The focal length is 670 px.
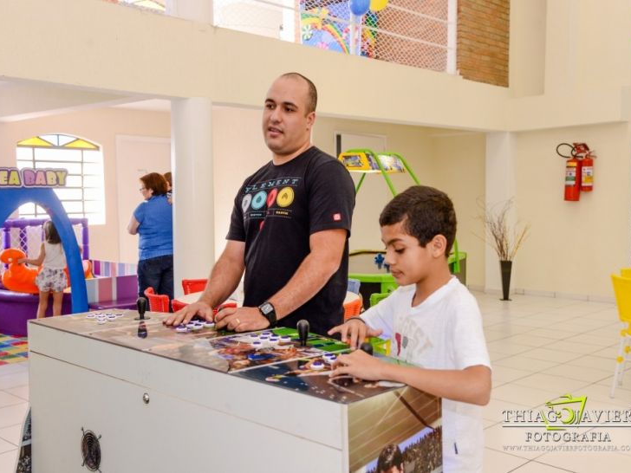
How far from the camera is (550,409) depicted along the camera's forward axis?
15.1 feet

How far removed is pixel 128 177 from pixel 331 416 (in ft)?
31.5

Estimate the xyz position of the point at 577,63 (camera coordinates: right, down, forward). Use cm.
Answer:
(380, -251, 976)

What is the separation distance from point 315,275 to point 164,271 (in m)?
4.74

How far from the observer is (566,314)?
8.52 meters

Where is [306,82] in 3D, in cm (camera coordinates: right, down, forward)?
(-3, -53, 233)

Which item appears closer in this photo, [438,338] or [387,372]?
[387,372]

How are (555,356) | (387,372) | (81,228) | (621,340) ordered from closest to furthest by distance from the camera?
(387,372)
(621,340)
(555,356)
(81,228)

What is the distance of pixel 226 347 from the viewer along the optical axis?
5.91ft

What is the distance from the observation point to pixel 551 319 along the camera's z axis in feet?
26.8

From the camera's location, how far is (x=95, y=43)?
516 centimetres

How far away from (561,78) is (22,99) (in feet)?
24.1

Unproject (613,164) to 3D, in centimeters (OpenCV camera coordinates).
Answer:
(411, -100, 930)

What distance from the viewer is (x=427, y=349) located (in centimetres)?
176

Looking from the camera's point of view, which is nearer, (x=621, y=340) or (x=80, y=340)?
(x=80, y=340)

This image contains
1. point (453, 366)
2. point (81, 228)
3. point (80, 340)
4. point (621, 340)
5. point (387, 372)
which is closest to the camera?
point (387, 372)

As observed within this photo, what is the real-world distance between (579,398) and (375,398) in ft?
13.1

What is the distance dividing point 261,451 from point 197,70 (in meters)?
4.91

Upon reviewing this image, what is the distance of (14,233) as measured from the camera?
331 inches

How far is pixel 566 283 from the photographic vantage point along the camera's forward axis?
9888mm

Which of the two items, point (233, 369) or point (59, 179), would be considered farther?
point (59, 179)

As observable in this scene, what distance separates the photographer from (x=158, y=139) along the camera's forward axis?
10788 mm

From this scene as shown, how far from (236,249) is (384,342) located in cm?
129
